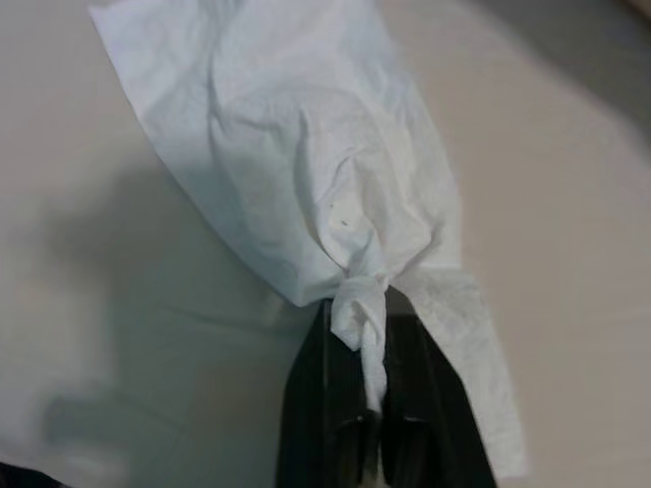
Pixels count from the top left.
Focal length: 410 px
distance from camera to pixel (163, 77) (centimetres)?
About 13.0 centimetres.
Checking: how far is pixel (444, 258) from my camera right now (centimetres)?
About 10.7 centimetres.
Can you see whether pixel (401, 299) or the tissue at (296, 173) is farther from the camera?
The tissue at (296, 173).
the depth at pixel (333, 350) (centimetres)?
About 7.1 centimetres.
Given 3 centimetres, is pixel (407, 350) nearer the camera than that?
Nope.
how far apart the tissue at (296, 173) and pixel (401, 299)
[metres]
About 0.042 metres.
